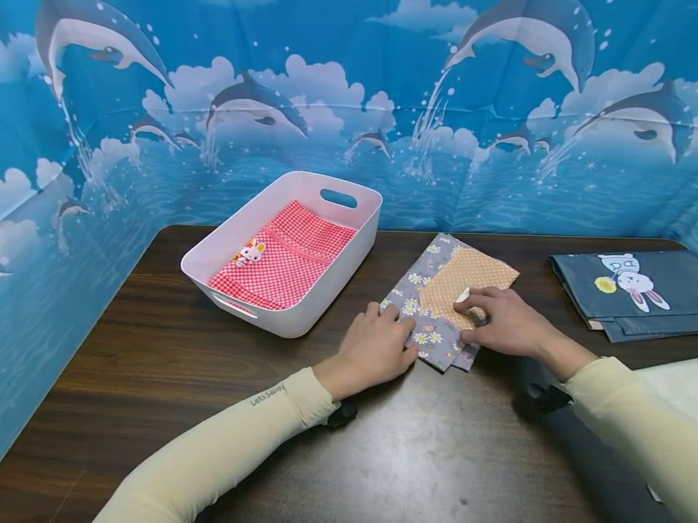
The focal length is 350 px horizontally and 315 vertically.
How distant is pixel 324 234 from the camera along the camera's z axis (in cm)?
67.8

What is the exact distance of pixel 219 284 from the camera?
559 mm

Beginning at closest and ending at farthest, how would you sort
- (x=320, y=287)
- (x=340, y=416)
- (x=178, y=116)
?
1. (x=340, y=416)
2. (x=320, y=287)
3. (x=178, y=116)

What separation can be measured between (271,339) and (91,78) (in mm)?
489

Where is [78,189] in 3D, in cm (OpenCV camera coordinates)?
(-37.7, -11.2, 47.9)

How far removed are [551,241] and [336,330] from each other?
0.461m

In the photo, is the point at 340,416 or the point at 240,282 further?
the point at 240,282

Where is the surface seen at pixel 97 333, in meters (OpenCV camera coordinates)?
(-0.406, 0.129, 0.557)

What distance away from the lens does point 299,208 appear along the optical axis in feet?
2.239

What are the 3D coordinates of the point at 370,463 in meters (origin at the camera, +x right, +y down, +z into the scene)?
(0.025, 0.264, 0.411)

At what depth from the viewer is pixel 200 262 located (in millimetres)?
526

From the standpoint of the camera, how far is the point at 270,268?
606mm

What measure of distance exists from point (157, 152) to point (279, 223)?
24.7 centimetres

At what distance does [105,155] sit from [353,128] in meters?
0.393

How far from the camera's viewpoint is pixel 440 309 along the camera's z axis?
21.53 inches

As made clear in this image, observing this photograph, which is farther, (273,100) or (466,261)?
(466,261)

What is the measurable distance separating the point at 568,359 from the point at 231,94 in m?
0.580

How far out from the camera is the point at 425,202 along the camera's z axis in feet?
2.197

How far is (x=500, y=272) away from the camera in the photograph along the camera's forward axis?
0.585 metres

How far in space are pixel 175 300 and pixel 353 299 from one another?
1.022ft

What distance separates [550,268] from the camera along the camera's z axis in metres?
0.624

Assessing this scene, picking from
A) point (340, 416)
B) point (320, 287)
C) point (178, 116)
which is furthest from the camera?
point (178, 116)

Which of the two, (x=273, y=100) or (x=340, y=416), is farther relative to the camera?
(x=273, y=100)
